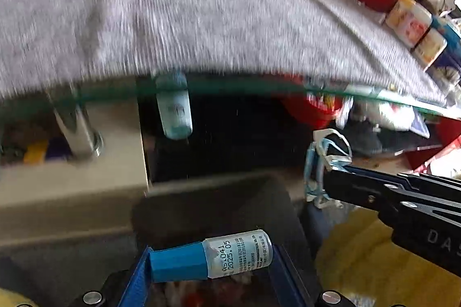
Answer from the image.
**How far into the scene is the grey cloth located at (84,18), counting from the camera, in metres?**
0.158

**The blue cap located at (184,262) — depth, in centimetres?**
10.3

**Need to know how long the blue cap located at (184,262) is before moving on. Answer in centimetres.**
2.4

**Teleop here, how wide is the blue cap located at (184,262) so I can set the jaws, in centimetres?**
1.5

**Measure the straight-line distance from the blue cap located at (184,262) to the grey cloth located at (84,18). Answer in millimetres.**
209

